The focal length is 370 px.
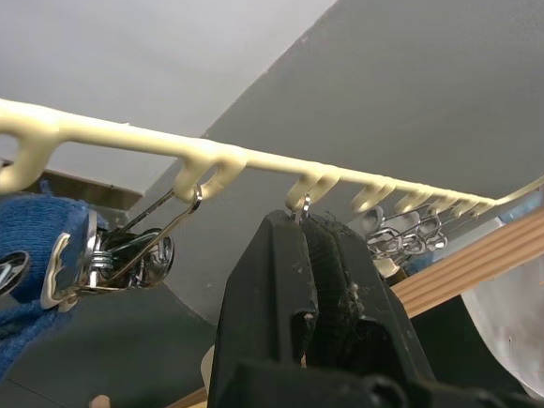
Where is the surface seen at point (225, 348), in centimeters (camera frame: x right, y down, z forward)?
(-0.8, 2.4, 6.1)

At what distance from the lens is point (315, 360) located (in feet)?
0.236

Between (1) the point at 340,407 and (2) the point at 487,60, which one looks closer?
(1) the point at 340,407

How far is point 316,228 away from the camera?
9.0 centimetres

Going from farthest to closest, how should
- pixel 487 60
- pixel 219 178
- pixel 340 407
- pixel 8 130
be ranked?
pixel 487 60 > pixel 219 178 > pixel 8 130 > pixel 340 407

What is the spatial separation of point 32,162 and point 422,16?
29.66 inches

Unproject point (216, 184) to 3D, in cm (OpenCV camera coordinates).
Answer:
(-1.5, -0.5, 9.6)

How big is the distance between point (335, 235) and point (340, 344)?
26mm

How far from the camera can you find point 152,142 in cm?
8.0

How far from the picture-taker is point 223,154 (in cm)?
9.0

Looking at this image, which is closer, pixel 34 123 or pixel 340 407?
pixel 340 407

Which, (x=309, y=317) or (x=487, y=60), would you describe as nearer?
(x=309, y=317)

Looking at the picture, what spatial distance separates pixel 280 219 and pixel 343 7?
82.0 centimetres

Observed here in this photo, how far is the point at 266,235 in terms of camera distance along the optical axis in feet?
0.264

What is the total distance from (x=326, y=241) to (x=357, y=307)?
0.020m

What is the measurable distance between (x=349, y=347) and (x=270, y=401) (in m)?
0.025

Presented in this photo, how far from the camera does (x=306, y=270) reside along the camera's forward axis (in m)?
0.071

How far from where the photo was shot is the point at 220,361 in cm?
6.0

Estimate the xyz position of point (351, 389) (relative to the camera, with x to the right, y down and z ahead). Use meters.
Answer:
(0.011, 0.025, 0.049)

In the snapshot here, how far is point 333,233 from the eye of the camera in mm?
86

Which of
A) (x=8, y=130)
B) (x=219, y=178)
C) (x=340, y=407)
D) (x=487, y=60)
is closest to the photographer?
(x=340, y=407)

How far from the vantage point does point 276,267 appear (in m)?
0.070
